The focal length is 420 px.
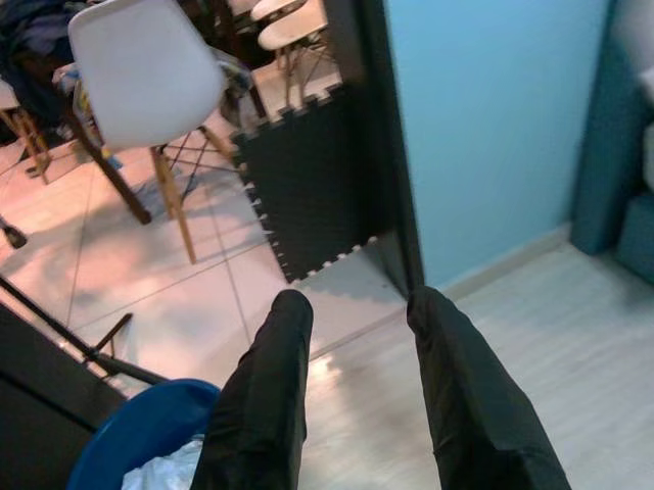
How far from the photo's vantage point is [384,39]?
0.549 meters

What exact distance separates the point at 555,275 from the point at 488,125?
445 mm

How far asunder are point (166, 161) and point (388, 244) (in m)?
0.739

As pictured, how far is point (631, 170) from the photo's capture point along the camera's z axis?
0.786 meters

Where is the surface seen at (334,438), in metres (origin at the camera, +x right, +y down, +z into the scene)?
(0.005, 0.404, 0.854)

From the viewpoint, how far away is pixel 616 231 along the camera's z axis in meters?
0.906

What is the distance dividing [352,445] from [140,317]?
76.8cm

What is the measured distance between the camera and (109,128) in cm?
106.0

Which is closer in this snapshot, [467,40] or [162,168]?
[467,40]

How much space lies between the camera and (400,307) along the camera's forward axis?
1.027 m

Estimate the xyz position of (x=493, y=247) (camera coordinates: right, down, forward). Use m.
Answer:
(0.346, 0.013, 0.899)

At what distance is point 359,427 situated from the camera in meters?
0.856

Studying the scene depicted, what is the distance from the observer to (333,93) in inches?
30.62

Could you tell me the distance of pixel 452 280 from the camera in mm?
920

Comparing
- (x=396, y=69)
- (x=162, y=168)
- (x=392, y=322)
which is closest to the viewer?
(x=396, y=69)

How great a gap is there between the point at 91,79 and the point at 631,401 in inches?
51.35

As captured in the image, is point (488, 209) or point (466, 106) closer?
point (466, 106)
